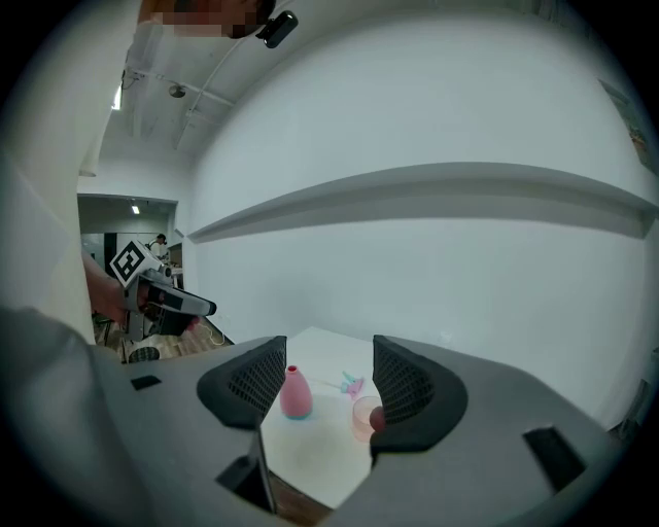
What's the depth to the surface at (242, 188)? 1.049 m
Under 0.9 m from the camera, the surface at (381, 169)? Yes
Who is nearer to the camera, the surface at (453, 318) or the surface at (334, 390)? The surface at (334, 390)
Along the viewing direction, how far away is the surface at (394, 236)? 0.638 m
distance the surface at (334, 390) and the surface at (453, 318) 0.532 m
